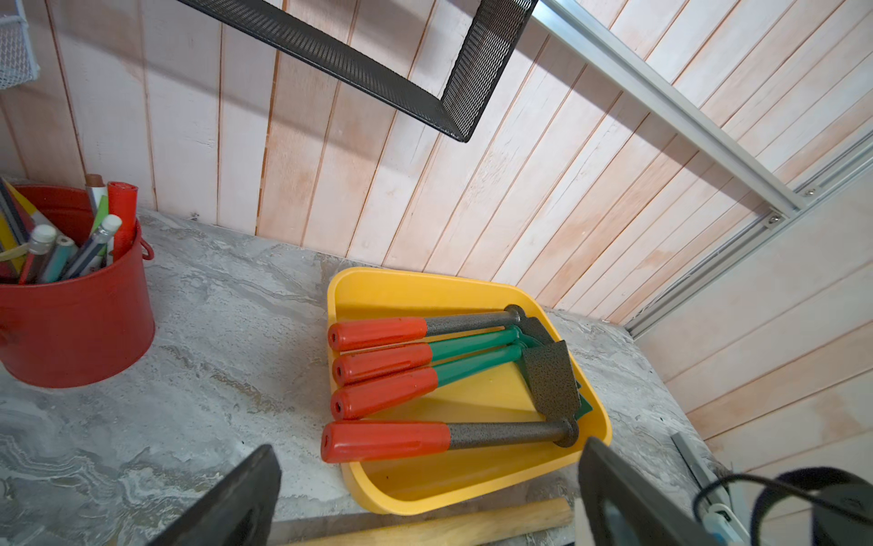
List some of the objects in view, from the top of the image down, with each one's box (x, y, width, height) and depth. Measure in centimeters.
1. marker pen: [85, 174, 23, 42]; 22.3 cm
2. marker pen: [61, 214, 61, 66]; 17.7 cm
3. yellow plastic tray: [327, 268, 285, 247]; 44.9 cm
4. red handled tool: [328, 305, 198, 46]; 27.4 cm
5. red handled tool: [332, 326, 190, 60]; 25.2 cm
6. red handled tool: [331, 342, 193, 78]; 23.7 cm
7. red handled tool: [321, 418, 258, 45]; 21.1 cm

